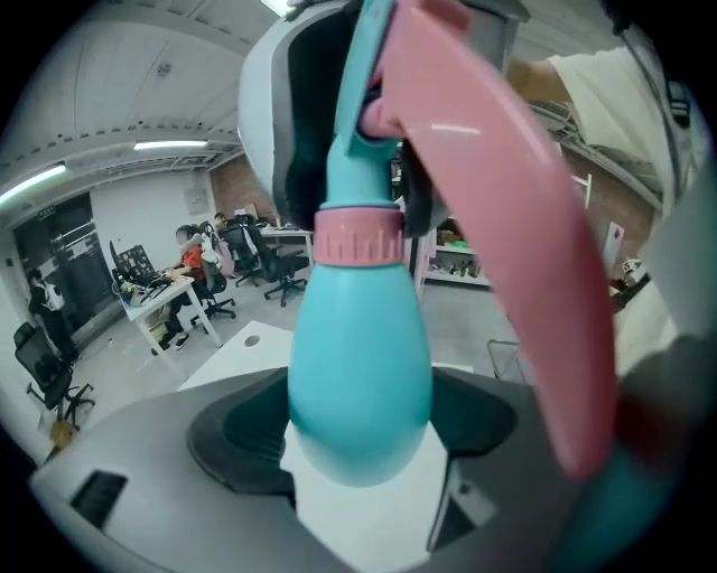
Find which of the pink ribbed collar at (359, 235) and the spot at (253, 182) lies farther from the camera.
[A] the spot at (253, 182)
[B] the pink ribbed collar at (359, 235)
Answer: [A]
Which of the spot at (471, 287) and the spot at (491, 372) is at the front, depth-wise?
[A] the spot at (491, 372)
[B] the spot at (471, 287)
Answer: [A]
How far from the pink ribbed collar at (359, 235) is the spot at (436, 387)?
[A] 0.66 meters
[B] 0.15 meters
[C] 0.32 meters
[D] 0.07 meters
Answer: [D]
